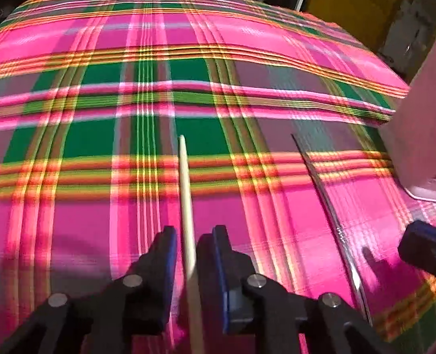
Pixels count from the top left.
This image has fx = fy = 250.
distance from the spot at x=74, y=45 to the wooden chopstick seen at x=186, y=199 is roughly 0.213 metres
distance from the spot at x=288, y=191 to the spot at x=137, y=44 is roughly 0.201 metres
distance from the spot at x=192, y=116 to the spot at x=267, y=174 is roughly 0.068 metres
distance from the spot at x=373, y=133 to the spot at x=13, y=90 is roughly 0.366 metres
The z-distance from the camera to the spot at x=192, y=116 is 0.177 metres.
